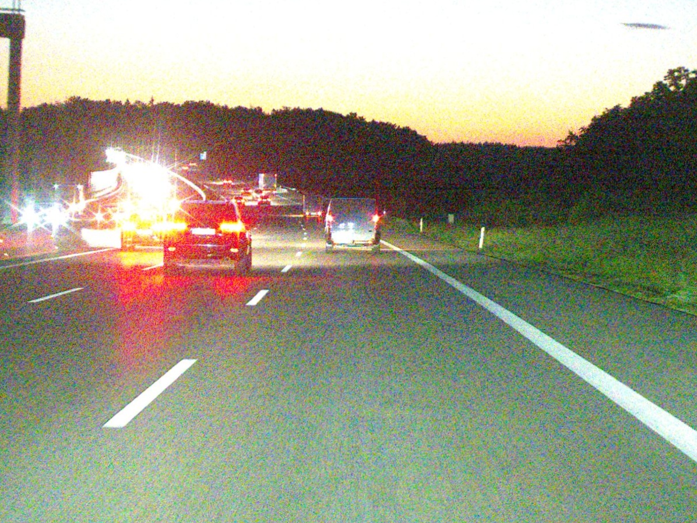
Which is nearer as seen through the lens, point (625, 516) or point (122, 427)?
point (625, 516)

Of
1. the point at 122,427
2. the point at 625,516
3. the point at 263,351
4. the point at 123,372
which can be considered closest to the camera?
the point at 625,516

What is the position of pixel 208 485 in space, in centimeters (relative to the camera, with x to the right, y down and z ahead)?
(-77, 122, 1096)

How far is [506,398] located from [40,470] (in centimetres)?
557

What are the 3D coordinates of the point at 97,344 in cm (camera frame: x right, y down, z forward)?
(-273, 89, 2172)

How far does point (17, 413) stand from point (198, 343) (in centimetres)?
757

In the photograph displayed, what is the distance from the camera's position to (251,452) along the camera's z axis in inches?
486

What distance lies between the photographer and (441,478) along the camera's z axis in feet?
37.1

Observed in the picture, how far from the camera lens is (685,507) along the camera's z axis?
1025 cm

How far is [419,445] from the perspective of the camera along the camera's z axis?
504 inches

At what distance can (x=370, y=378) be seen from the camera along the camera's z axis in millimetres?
17860

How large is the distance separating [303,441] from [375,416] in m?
1.51

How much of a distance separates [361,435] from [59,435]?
1.99 meters

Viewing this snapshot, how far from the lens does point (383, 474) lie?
11424 mm

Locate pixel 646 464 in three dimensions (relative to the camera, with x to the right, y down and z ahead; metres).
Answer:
(1.80, 1.22, 12.07)

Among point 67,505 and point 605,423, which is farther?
point 605,423

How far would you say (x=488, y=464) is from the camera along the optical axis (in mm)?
11894

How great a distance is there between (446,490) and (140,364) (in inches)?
339

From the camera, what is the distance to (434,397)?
16.1 meters

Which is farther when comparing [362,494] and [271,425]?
[271,425]

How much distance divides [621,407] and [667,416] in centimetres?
62

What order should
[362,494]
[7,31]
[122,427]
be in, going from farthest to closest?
[7,31]
[122,427]
[362,494]

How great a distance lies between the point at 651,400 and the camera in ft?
53.1
